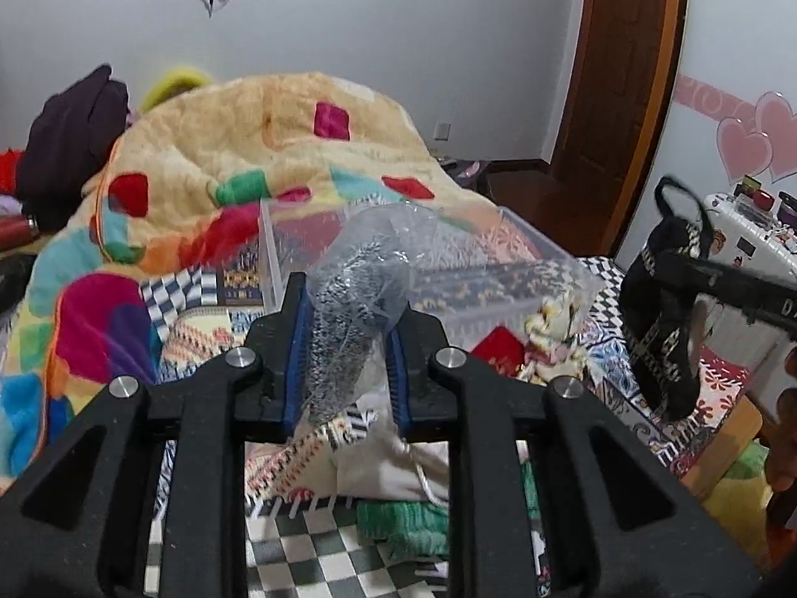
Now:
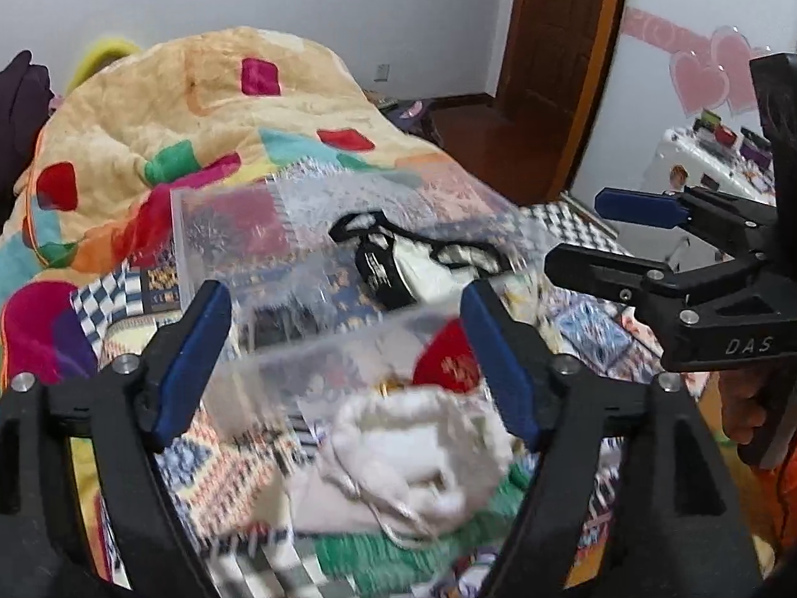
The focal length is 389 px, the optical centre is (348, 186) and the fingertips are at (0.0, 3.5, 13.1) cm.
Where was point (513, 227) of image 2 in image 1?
[556, 273]
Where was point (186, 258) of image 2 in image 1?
[278, 254]
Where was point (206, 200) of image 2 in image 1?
[278, 222]
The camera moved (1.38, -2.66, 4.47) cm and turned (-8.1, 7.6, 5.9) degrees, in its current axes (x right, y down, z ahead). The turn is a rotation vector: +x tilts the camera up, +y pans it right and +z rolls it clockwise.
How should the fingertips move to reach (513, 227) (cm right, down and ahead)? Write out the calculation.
In image 1: (556, 273)
Lens distortion: too large to triangulate
Estimated depth ≈ 30.3 cm
Right of the camera ≈ 13.8 cm
Down from the camera ≈ 3.4 cm
Offset = (right, down, depth) - fingertips = (13.8, 3.4, 30.3) - (0.0, 3.5, 13.1) = (13.8, -0.1, 17.2) cm
Would closing now pinch that exact spot? no
